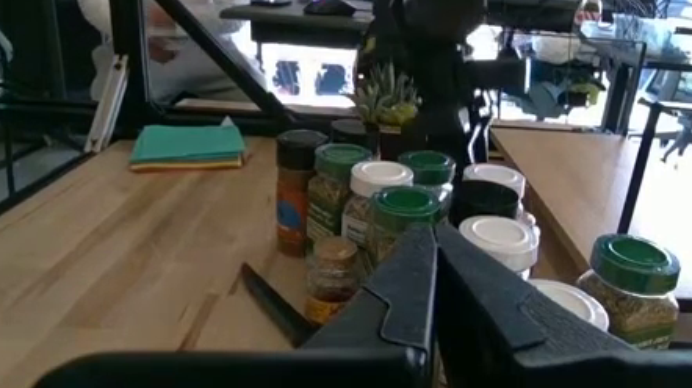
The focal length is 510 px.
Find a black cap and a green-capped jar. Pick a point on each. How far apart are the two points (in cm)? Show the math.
Black cap: at (301, 141), depth ≈ 41.8 cm
Green-capped jar: at (631, 279), depth ≈ 26.8 cm
Gap across the image ≈ 21.5 cm
Depth gap = 41.8 - 26.8 = 15.0 cm
Total distance = √(gap across the image² + depth gap²) = √(21.5² + 15.0²) = 26.2 cm
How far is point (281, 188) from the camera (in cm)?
43.0
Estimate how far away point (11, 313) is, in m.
0.35
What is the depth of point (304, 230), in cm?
44.5
